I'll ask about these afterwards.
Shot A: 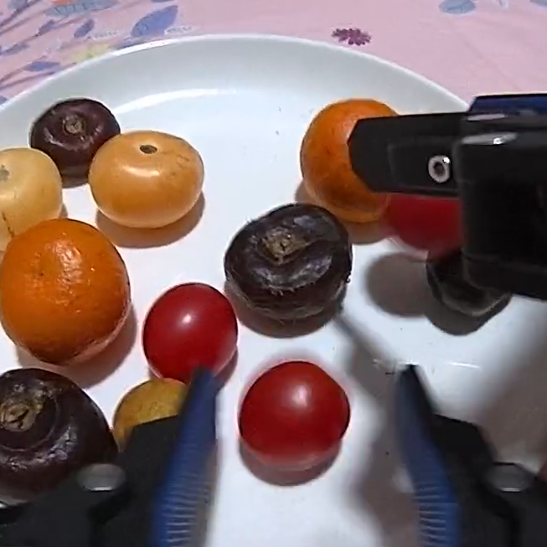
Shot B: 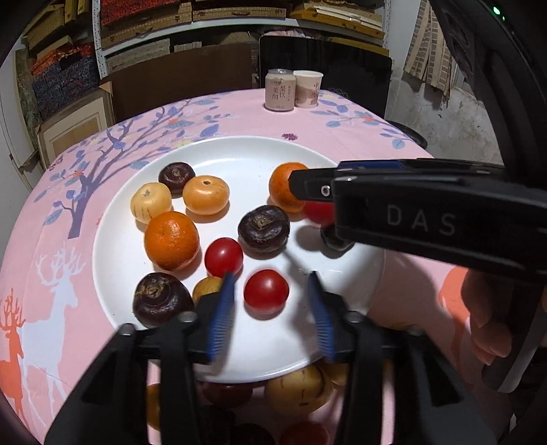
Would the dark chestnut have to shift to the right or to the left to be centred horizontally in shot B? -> Right.
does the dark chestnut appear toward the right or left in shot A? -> Left.
